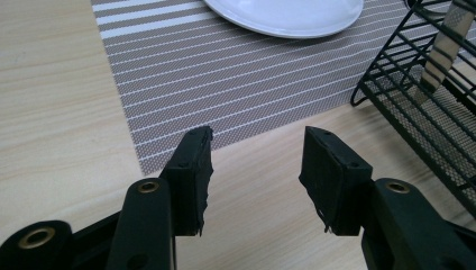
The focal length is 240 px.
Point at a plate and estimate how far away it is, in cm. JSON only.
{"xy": [286, 14], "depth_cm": 27.7}
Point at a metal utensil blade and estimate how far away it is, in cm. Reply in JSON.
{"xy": [442, 45], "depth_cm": 16.9}
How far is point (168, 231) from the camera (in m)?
0.054
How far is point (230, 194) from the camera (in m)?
0.172
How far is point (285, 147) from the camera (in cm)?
19.5
